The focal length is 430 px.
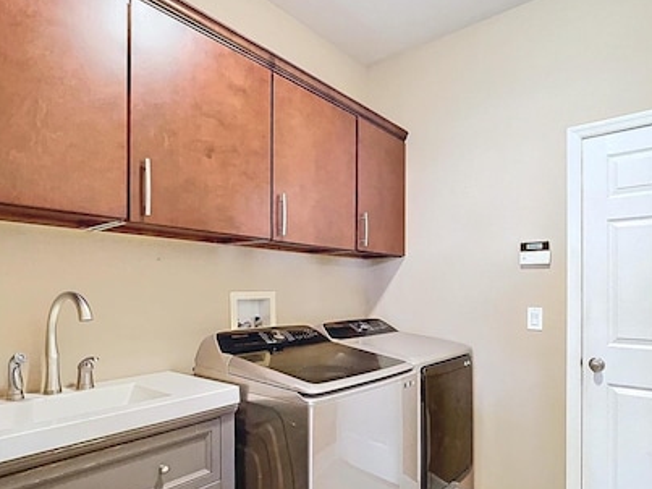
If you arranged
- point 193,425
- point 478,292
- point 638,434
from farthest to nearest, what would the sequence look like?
point 478,292
point 638,434
point 193,425

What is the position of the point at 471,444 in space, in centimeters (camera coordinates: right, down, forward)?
(84, 115, 231)

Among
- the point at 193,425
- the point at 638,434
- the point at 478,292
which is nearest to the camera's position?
the point at 193,425

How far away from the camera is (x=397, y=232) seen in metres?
2.72

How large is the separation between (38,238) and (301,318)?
1330mm

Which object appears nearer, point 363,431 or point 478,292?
point 363,431

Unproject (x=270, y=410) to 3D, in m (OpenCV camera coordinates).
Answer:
(-0.19, 0.60, 1.49)

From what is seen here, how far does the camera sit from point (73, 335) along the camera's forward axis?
1.60 meters

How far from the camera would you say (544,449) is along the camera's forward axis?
82.9 inches

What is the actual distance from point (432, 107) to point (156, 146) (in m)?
1.82

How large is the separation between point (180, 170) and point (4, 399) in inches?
37.3

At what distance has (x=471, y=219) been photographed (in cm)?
250

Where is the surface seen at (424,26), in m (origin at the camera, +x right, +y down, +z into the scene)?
(0.60, -1.27, 2.65)

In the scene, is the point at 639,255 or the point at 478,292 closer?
the point at 639,255

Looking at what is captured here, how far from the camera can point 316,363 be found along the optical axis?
1.74 metres

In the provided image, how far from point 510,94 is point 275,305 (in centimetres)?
175

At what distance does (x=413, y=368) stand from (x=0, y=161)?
1.63 metres

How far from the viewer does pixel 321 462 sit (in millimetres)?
1372

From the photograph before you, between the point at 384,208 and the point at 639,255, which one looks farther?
the point at 384,208

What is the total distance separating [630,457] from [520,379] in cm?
59

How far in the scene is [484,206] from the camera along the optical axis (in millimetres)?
2457

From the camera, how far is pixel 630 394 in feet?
6.28

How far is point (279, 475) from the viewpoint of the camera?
1.43 metres
